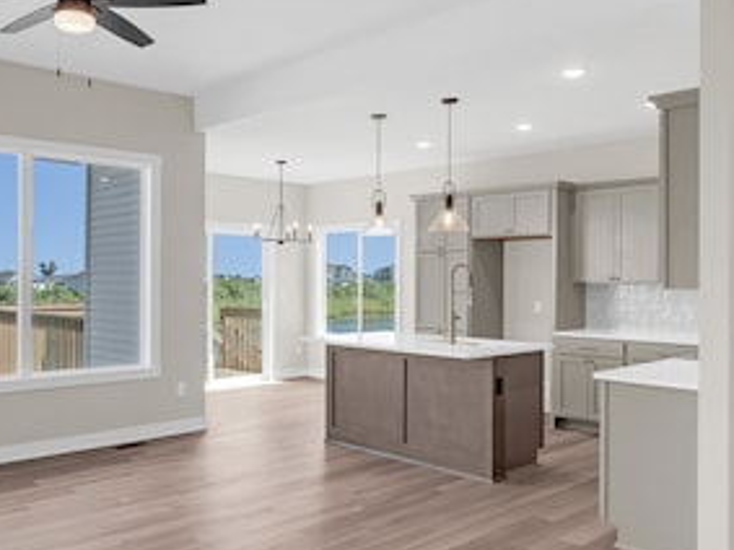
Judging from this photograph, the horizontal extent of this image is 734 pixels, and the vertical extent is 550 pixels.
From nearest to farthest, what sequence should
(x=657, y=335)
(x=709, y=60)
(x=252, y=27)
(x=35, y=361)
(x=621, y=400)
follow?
1. (x=709, y=60)
2. (x=621, y=400)
3. (x=252, y=27)
4. (x=35, y=361)
5. (x=657, y=335)

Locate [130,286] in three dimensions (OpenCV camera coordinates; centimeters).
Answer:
(-203, 10, 627)

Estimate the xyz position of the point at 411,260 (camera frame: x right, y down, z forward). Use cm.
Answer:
(52, -18, 961)

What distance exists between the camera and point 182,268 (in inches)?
254

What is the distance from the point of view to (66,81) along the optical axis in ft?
18.8

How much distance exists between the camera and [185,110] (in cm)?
647

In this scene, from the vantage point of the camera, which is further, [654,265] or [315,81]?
[654,265]

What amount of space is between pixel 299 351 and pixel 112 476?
18.4 ft

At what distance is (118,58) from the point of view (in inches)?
208

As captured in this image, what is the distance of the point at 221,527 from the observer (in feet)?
13.3

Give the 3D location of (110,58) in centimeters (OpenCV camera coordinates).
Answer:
(-186, -155, 529)

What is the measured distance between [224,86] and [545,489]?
155 inches

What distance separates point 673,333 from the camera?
721 cm

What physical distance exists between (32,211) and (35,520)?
255 centimetres

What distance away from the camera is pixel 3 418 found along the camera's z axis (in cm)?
532

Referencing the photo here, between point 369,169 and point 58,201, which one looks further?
point 369,169

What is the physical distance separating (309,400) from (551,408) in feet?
8.76

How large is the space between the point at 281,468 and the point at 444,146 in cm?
404

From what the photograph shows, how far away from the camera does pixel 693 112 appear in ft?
13.1

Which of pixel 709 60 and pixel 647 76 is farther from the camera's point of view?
pixel 647 76

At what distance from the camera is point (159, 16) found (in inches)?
175

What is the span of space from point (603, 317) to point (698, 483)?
457 cm

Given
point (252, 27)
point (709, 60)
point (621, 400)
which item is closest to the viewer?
point (709, 60)
